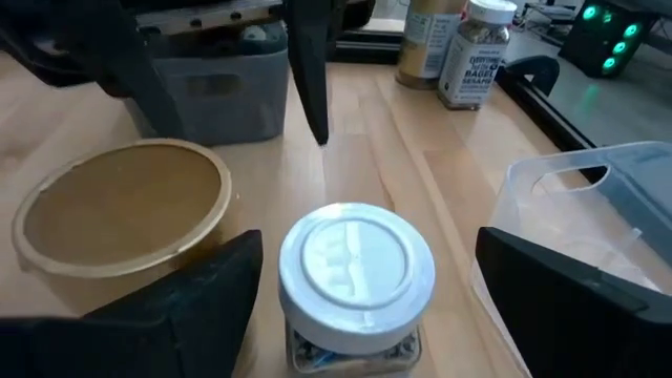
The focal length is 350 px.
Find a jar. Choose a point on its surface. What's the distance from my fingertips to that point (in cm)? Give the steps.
Where the fingertips would meet: pixel (370, 248), depth ≈ 10.9 cm
Jar: pixel (356, 267), depth ≈ 9.5 cm
Ahead = object depth − fingertip depth = 9.5 − 10.9 = -1.4 cm
Right of the fingertips ≈ -0.5 cm
Down from the fingertips ≈ 0.3 cm
Distance = √(ahead² + right² + down²) = √((-1.4)² + (-0.5)² + 0.3²) = 1.5 cm
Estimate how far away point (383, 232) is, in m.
0.107
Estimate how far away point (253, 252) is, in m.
0.097
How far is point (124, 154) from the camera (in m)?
0.118
